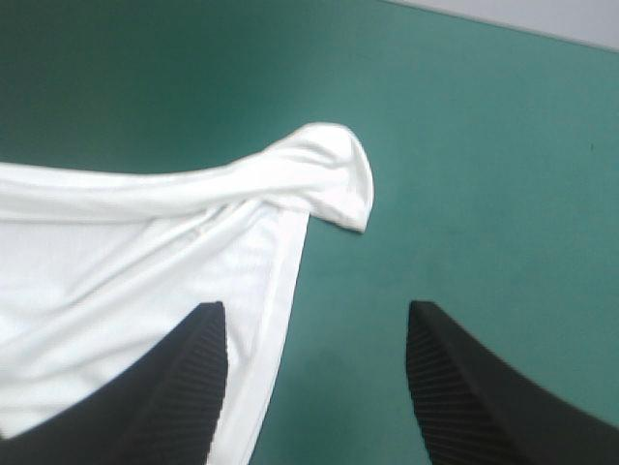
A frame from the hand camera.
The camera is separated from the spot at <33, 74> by 45.2 cm.
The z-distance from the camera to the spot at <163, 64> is 45.9 cm.
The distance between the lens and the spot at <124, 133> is 43.0 cm.
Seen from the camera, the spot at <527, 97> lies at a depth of 44.9 cm.
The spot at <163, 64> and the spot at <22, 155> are 14.9 cm apart.
